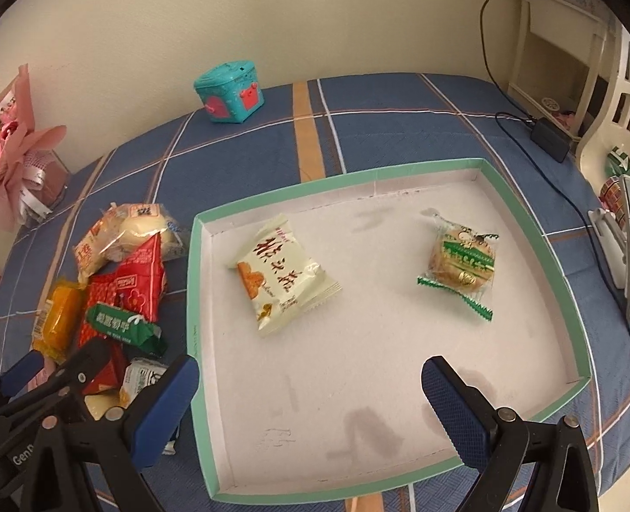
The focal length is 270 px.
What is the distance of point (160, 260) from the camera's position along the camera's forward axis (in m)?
0.194

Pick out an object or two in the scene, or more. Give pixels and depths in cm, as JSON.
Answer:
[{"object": "tray", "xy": [192, 302], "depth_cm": 18.5}]

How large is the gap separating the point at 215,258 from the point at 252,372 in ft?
0.353

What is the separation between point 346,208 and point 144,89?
1.630 ft

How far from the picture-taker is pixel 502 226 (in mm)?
212

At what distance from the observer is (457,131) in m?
0.291

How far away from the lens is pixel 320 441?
0.147m

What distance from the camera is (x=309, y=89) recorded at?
0.389 metres

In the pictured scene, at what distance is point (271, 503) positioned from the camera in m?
0.106

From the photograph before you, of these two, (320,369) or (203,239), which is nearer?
(320,369)

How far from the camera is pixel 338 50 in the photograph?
392 mm

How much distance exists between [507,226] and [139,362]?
35.0 cm

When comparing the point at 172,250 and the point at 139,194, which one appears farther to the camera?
the point at 139,194

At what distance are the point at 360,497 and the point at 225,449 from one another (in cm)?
10.0

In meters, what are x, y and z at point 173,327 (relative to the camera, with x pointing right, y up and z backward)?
(-0.122, -0.060, -0.203)

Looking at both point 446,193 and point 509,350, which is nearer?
point 509,350

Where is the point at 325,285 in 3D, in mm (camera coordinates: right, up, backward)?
(8, -21, -188)

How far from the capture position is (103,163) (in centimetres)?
40.6
